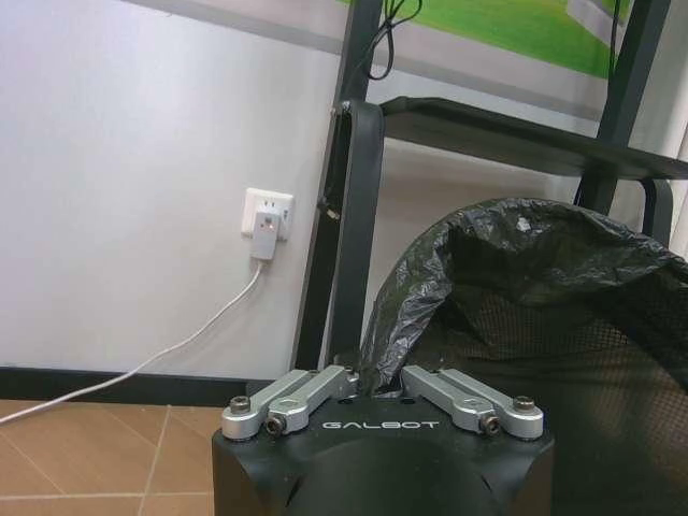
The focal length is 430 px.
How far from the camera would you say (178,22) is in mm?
677

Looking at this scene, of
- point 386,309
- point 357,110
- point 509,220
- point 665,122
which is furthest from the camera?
point 665,122

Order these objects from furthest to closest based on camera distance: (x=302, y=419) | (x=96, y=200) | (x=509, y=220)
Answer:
(x=96, y=200) → (x=509, y=220) → (x=302, y=419)

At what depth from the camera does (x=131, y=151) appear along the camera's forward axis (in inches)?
27.71

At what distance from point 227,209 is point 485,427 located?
0.693 metres

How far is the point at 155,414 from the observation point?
0.773 m

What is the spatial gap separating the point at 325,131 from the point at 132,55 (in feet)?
1.094

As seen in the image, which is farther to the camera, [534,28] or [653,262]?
[534,28]

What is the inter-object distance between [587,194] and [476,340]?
0.687 m

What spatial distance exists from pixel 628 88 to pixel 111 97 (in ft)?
2.941

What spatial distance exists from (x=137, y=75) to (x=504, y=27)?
26.39 inches

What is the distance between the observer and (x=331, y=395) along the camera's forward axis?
174mm

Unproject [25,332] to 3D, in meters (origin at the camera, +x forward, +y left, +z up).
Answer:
(0.730, 0.560, -0.120)

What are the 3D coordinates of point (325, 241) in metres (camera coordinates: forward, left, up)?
(0.664, 0.033, 0.035)

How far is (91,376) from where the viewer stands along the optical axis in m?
0.765

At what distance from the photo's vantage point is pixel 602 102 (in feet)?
2.912

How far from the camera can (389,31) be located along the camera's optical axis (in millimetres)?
587

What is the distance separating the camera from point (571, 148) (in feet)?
1.844

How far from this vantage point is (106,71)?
26.37 inches

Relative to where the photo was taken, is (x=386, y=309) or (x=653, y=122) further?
(x=653, y=122)

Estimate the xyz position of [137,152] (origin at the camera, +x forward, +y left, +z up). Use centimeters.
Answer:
(70.6, 35.1, 18.8)

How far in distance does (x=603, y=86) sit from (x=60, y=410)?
1224mm

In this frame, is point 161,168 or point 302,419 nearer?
point 302,419
